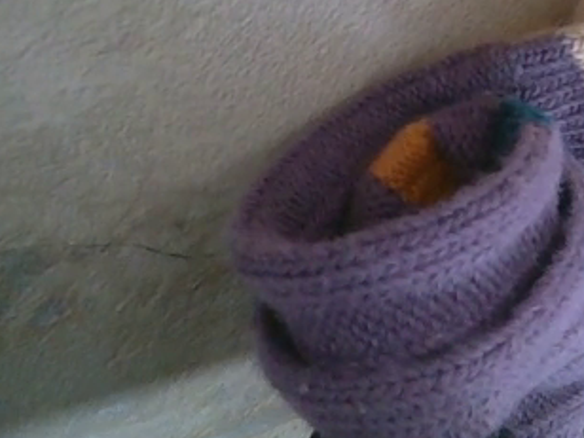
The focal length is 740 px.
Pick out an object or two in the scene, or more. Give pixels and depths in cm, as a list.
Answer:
- partly rolled purple sock [423,266]: 7.1 cm

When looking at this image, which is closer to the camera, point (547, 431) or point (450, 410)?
point (450, 410)

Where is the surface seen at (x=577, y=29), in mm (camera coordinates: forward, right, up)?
(86, 35, 23)

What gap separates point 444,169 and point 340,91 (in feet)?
0.055

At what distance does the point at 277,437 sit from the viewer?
116mm

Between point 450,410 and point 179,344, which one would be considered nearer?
point 450,410

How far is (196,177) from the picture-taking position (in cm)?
9.1

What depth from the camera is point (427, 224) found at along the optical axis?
0.236 feet

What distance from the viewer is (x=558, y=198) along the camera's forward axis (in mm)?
84

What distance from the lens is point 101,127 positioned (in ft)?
0.274

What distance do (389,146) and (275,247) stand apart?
0.071 ft

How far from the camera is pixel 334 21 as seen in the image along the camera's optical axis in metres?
0.089

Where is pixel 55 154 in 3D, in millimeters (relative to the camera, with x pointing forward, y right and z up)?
(83, -25, 7)

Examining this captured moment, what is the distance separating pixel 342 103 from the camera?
95mm

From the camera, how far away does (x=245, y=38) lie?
0.086 metres

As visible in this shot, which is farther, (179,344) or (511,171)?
(179,344)

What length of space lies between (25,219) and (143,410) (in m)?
0.032

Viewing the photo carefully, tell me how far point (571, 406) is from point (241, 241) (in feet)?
0.162
